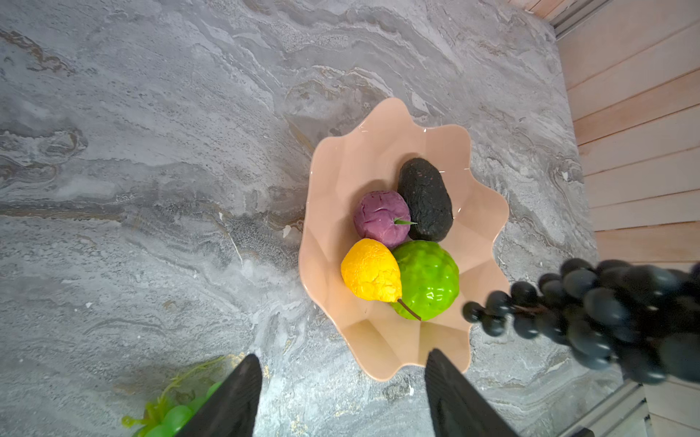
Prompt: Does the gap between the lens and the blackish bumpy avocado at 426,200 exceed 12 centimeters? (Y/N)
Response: Y

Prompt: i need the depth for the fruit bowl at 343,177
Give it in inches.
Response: 9.8 inches

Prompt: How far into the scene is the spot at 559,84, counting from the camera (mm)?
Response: 511 millimeters

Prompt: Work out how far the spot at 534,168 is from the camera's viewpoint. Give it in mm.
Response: 439 millimeters

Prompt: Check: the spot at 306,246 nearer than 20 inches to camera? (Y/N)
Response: Y

